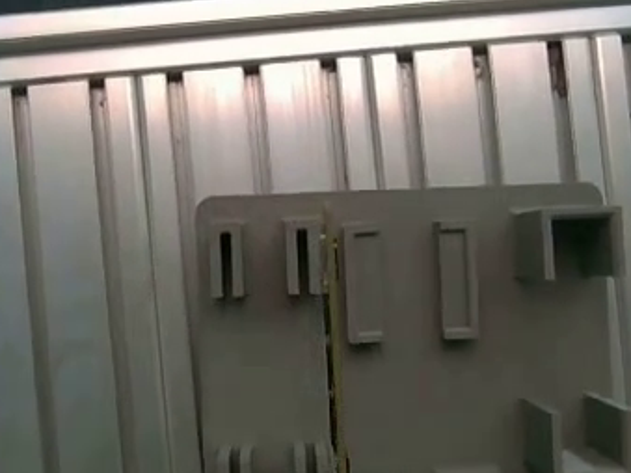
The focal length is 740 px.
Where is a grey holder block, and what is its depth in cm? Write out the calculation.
Position in the image: (546, 257)
Edges: (516, 245), (620, 239)
Size in the image = √((620 - 516)² + (245 - 239)²) = 104 px
Actual size ≈ 4.7 cm
Depth = focal length × actual size / size in the image = 740 × 4.7 / 104 = 33.4 cm
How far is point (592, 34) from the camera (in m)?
0.387
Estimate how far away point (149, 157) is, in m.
0.379
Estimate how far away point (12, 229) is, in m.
0.376
